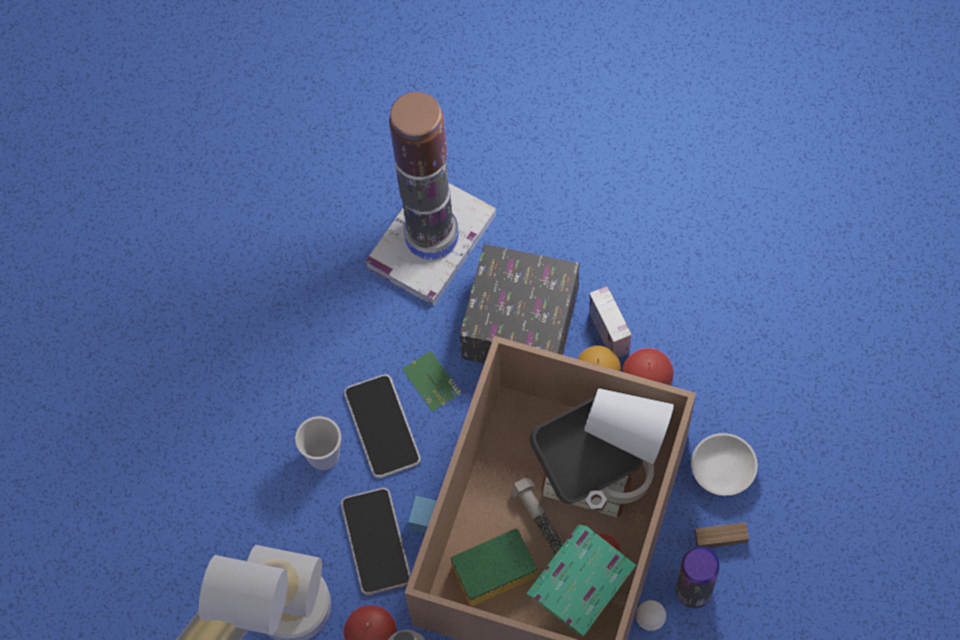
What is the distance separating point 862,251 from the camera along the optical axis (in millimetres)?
2969

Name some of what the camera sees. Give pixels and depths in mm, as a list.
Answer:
- phone (375, 541): 2794 mm
- block (722, 535): 2767 mm

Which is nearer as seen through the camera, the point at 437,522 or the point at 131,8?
the point at 437,522

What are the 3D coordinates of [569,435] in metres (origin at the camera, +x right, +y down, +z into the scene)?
(0.128, 0.165, 2.728)

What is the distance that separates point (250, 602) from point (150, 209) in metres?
0.882

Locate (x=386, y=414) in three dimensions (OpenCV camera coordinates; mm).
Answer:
(-141, 143, 2875)

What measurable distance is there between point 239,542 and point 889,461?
3.182 ft

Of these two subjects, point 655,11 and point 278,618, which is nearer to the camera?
point 278,618

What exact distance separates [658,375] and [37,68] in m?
1.163

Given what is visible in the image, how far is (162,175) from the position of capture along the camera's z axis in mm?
3065

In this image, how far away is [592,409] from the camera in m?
2.663

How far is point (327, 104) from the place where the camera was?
3108 mm

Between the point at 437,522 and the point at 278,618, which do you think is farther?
the point at 437,522

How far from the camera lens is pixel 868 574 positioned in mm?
2758

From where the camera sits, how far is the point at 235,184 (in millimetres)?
3054

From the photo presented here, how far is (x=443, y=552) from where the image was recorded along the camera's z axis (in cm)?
278.4

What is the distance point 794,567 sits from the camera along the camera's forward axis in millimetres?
2766

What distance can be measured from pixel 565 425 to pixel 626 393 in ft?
0.343
